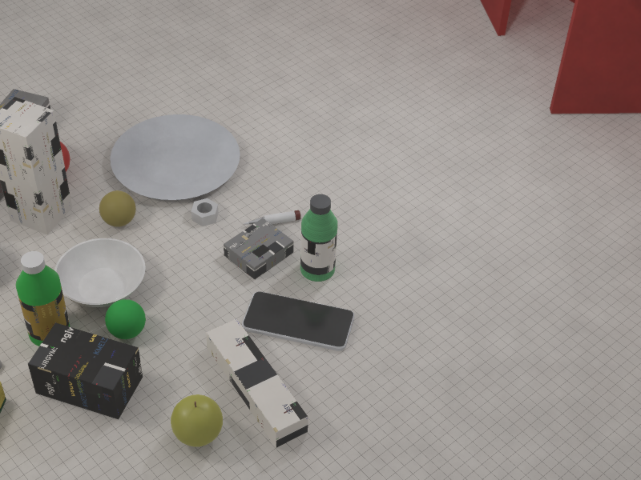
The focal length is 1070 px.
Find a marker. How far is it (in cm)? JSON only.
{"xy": [279, 218], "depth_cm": 168.2}
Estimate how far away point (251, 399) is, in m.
1.416
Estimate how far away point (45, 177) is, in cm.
159.7
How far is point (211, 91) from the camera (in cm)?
192.0
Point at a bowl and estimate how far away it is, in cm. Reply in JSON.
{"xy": [100, 272], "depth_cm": 160.3}
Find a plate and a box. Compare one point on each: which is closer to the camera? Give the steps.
Plate: at (175, 157), depth ≈ 178.8 cm
Box: at (32, 166), depth ≈ 155.6 cm
Compare the depths: 155.6 < 178.8
Closer to the camera: box
